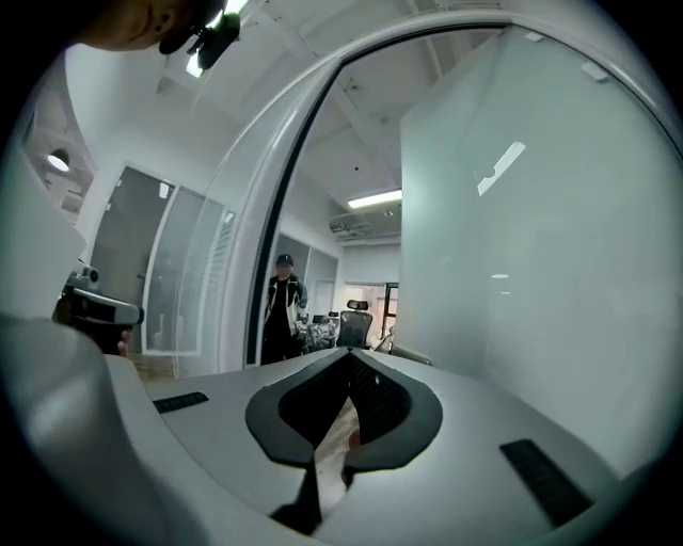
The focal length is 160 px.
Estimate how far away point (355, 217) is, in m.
3.904
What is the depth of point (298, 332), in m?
1.596
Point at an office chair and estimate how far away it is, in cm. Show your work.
Pixel: (353, 326)
Edges: (340, 322), (369, 326)
Size in pixels = √((369 - 340)² + (326 - 322)²) = 29 px
Physical size ≈ 44.2 cm
Distance from the camera = focal length · physical size / size in pixels = 160 · 44.2 / 29 = 243.9 cm
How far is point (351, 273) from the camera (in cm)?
445.1
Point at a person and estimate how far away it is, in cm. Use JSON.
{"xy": [281, 310], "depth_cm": 163.2}
